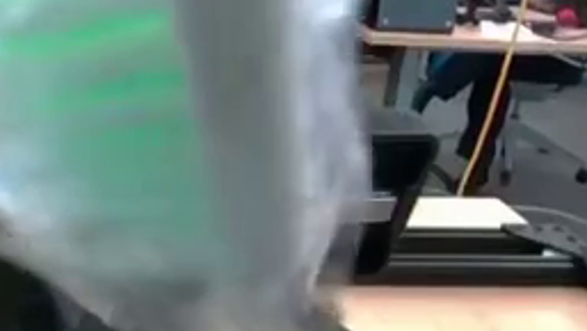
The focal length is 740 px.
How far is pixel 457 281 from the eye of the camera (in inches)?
26.03

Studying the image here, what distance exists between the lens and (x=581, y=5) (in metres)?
2.777

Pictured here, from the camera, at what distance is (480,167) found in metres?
3.284

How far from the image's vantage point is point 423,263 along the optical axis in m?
0.657

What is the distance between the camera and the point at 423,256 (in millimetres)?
667

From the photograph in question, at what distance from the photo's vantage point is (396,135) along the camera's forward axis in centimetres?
20.8

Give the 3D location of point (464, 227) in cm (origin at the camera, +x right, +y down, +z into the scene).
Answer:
(15.6, 5.9, 74.7)

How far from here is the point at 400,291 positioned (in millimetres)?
636

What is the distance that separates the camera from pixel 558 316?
2.103 ft

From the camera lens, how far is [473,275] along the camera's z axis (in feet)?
2.182
